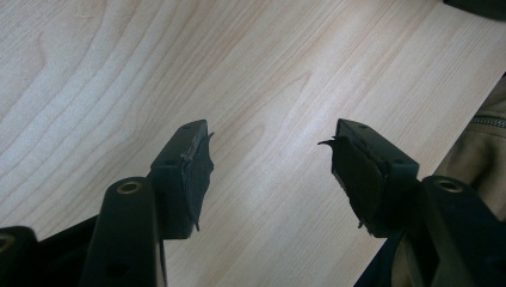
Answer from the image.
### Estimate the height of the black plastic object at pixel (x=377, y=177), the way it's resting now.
9.4 centimetres

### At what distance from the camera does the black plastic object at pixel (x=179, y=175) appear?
9.0 centimetres

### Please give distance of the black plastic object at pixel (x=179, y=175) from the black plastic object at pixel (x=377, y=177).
7.0 centimetres

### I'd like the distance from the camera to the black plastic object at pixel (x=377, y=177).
9.2 centimetres

